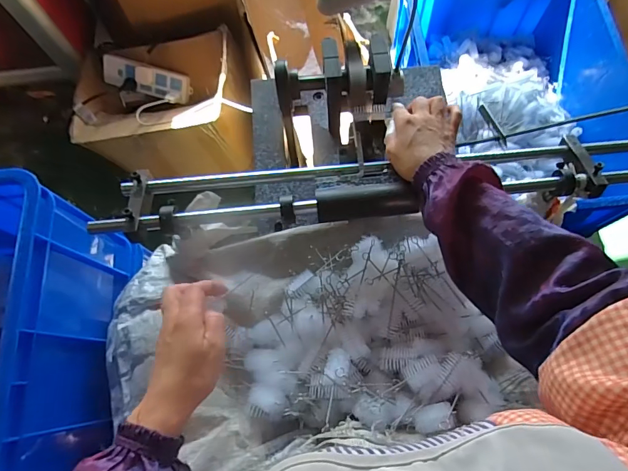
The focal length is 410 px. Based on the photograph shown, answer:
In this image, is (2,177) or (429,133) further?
(2,177)

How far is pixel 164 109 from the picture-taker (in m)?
1.213

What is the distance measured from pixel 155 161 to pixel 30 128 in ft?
1.999

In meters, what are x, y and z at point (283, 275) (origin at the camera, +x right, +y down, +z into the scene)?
(-0.038, 0.053, 0.551)

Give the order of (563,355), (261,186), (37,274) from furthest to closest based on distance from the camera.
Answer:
(261,186), (37,274), (563,355)

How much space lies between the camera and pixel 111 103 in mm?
1269

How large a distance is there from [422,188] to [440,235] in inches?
2.19

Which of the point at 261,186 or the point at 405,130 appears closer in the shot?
the point at 405,130

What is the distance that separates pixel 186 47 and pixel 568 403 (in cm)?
122.8

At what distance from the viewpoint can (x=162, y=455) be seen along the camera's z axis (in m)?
0.341

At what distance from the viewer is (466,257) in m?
0.408

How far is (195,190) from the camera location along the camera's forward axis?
0.548 meters

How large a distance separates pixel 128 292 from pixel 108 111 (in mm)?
871

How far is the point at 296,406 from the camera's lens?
45.7 centimetres

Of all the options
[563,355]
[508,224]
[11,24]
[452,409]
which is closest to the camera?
[563,355]

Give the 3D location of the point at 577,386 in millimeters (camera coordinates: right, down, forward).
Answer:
(177, 101, 261)

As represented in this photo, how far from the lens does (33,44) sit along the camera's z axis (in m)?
1.216

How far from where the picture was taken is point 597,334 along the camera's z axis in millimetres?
273

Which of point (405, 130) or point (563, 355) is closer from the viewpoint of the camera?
point (563, 355)

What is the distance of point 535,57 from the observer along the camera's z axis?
0.966 metres

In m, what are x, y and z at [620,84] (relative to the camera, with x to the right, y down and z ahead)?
(0.600, -0.296, 0.754)

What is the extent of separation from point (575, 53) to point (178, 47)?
39.84 inches

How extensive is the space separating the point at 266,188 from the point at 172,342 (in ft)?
0.974
